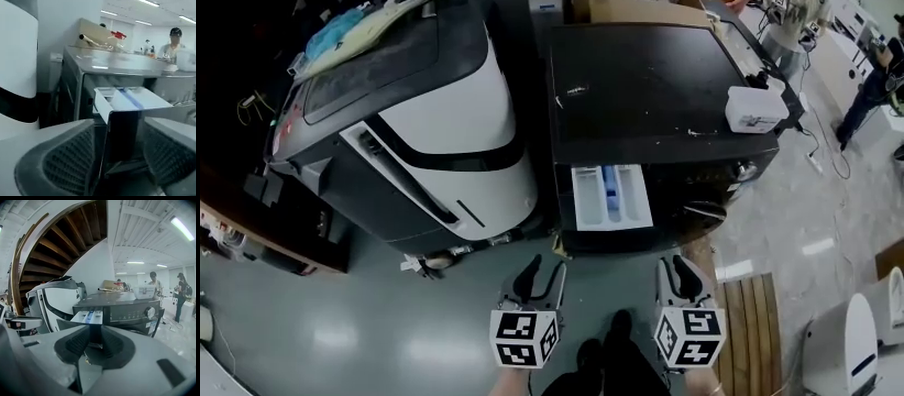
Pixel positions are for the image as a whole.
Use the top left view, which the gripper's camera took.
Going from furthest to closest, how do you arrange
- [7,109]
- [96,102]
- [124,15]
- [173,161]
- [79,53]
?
1. [124,15]
2. [79,53]
3. [7,109]
4. [96,102]
5. [173,161]

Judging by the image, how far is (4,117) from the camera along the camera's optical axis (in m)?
0.402

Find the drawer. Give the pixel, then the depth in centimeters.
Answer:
[126,99], 31.9 centimeters

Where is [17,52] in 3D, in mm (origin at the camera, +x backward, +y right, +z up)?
(-371, -245, 123)

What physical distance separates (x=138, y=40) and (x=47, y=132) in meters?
6.136

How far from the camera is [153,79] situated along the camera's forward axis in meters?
0.351

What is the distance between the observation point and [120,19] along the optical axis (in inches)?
190.79

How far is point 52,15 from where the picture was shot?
1.320m

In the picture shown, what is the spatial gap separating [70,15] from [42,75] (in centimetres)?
80.3

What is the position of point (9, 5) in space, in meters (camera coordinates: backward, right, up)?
(-0.288, -0.254, 0.228)

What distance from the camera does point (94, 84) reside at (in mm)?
317

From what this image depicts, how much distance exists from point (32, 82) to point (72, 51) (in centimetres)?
21.0

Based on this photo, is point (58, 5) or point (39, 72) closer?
point (58, 5)

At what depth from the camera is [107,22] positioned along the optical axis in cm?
487.9

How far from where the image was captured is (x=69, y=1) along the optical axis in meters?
1.310

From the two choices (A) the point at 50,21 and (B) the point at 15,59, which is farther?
(A) the point at 50,21

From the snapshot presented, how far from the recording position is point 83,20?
1419 millimetres

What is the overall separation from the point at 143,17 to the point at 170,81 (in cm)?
549.6
